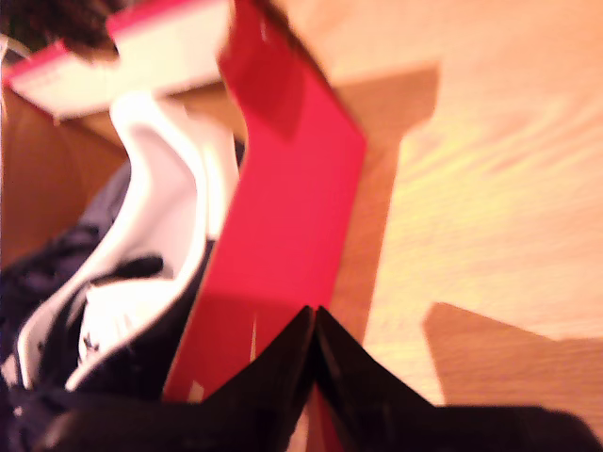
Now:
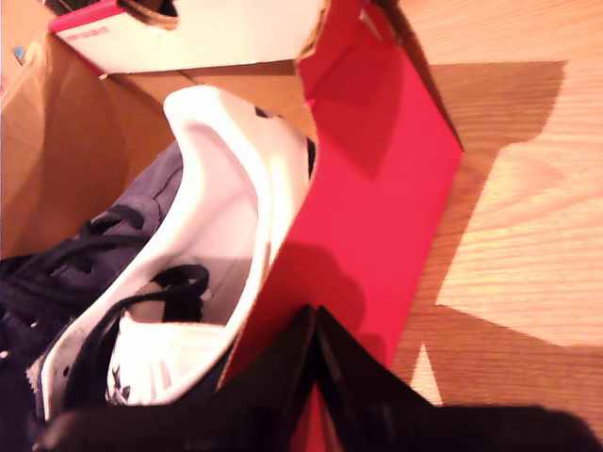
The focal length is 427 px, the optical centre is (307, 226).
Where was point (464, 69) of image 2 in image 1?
[373, 77]
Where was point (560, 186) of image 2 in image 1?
[446, 152]
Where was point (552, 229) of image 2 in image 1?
[444, 183]
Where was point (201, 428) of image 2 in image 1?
on the gripper
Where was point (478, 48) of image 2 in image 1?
[381, 61]
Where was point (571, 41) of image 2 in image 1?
[447, 46]
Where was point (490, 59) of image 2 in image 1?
[390, 68]
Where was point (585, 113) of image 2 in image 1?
[460, 96]
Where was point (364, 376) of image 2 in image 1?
on the gripper
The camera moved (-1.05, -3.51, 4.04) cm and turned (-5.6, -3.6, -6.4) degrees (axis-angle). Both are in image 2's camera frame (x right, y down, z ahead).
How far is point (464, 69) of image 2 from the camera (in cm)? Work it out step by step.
Same point in image 1: (373, 77)
Lens distortion: small
With the camera's turn undone = (373, 77) rotated by (5.6, 3.6, 6.4) degrees = (424, 37)
Parallax in x = 424 - 464 = -40 px
Pixels from centre = 424 - 307 = 117 px
Depth = (focal length * move right - pixels from centre * move ahead) / parallax = (427 * (-1.05) - 117 * 4.04) / (-40) = (-448.35 - 472.68) / (-40) = -921.03 / (-40) = 23.0 cm
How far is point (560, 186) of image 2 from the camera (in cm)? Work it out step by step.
Same point in image 1: (446, 152)
Lens distortion: small
With the camera's turn undone = (446, 152) rotated by (5.6, 3.6, 6.4) degrees = (490, 124)
Parallax in x = 490 - 560 = -70 px
Pixels from centre = 490 - 307 = 183 px
Depth = (focal length * move right - pixels from centre * move ahead) / parallax = (427 * (-1.05) - 183 * 4.04) / (-70) = (-448.35 - 739.32) / (-70) = -1187.67 / (-70) = 17.0 cm
